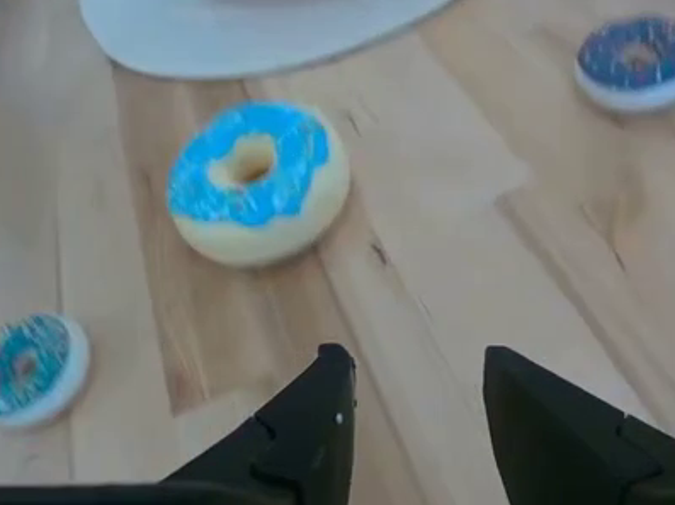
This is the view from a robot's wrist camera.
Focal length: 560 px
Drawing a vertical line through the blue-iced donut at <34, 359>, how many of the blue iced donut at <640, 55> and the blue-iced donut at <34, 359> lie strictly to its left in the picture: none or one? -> None
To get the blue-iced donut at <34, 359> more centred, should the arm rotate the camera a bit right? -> No
